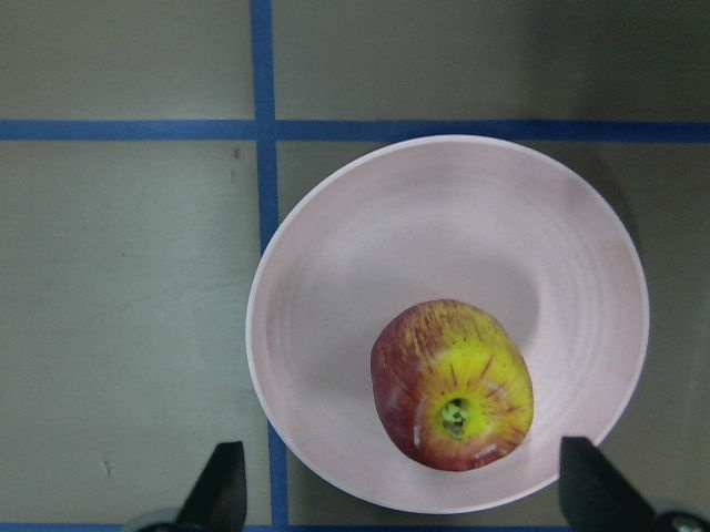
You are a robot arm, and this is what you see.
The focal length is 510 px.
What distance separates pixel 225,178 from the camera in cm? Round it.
26 cm
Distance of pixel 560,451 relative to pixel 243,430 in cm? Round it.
20 cm
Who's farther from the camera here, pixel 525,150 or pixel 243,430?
pixel 243,430
